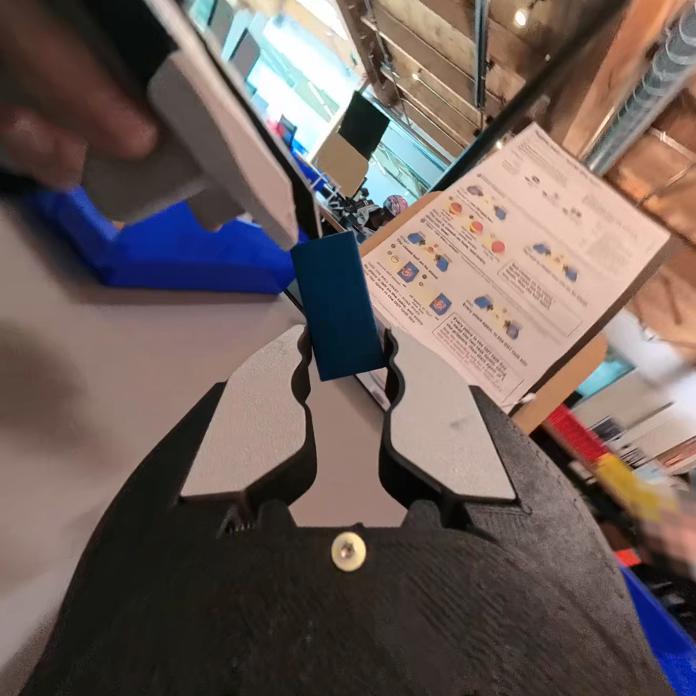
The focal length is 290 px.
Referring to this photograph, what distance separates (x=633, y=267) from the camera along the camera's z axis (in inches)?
16.76

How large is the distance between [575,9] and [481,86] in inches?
48.87

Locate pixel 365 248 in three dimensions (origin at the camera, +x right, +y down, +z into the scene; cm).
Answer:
(2.5, -14.4, 42.2)

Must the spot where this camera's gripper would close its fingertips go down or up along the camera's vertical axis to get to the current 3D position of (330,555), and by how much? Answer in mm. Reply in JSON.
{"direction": "down", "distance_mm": 43}

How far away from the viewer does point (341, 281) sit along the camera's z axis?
0.405ft

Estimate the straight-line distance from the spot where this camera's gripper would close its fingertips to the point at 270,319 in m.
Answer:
0.283

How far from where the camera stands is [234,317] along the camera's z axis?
1.134 feet

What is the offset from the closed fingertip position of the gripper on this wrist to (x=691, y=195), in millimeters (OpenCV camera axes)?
(3590, -1587, 2904)

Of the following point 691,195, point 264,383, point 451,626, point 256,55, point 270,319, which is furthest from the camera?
point 691,195

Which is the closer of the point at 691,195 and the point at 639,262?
the point at 639,262

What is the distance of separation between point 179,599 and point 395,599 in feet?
0.108

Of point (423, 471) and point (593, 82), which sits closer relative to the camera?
point (423, 471)

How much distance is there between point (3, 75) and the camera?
0.091 m

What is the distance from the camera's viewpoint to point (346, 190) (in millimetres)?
1855

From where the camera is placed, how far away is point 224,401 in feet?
0.282

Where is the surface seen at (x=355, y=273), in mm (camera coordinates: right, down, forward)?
(3, -32, 123)

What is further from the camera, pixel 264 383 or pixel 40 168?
pixel 40 168

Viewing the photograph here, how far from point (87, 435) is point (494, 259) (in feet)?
1.547

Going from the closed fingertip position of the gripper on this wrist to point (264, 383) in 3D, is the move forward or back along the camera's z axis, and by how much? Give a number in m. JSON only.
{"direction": "back", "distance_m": 0.052}

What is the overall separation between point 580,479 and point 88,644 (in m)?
2.001

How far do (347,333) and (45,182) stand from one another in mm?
140

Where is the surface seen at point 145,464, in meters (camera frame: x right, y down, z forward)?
(-0.047, 0.027, 0.068)

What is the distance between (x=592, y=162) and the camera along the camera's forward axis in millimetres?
2897

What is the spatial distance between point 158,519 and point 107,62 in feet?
0.397

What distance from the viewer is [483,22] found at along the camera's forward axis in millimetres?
3065

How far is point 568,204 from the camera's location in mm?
452

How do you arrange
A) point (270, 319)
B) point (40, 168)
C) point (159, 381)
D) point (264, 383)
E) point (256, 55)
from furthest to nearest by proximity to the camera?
point (256, 55), point (270, 319), point (159, 381), point (40, 168), point (264, 383)
